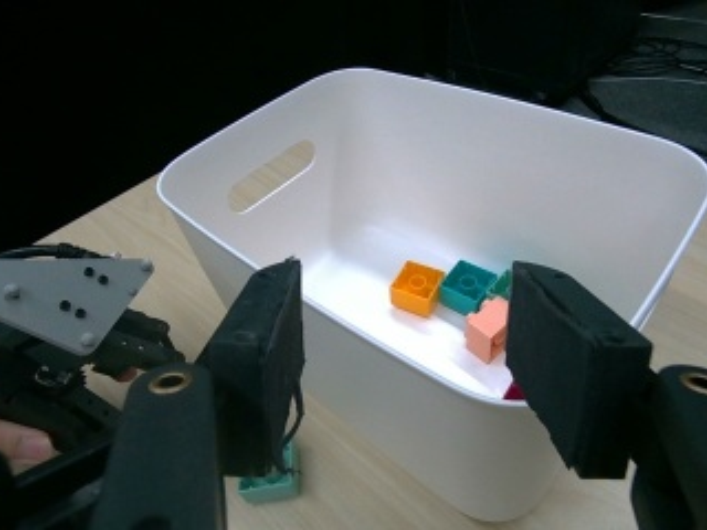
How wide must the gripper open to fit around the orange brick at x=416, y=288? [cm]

Around 3.6 cm across.

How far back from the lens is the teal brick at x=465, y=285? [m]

Around 0.357 m.

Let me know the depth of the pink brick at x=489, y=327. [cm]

That's 31.0 cm.

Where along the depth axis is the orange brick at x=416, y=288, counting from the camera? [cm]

The depth is 35.5 cm.

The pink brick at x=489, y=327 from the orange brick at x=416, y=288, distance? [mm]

Somewhere around 66 mm.

